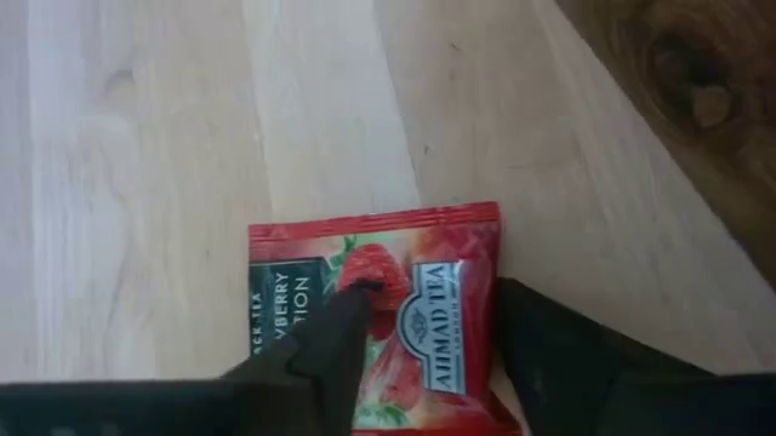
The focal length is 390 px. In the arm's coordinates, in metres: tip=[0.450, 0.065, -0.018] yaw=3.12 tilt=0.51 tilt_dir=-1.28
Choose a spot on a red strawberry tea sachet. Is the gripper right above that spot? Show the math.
Red strawberry tea sachet: pixel (424, 250)
Going straight down, the gripper lands at: (427, 290)
Offset right in the picture ≈ 0.002 m
Offset up in the picture ≈ 0.009 m
Picture right, in the arm's axes = (cos(yaw), sin(yaw)) = (cos(3.12), sin(3.12)) = (-1.000, 0.022)
Picture up, in the arm's axes = (-sin(yaw), cos(yaw)) = (-0.022, -1.000)
Move = offset right × picture right + offset up × picture up = 0.002 × (-1.000, 0.022) + 0.009 × (-0.022, -1.000) = (-0.002, -0.009) m
Goal = tip + move = (0.450, 0.065) + (-0.002, -0.009) = (0.448, 0.056) m
Length of the move = √((-0.002)² + (-0.009)²) = 0.009 m
Lined up (within 0.02 m)? 0.009 < 0.02, so yes
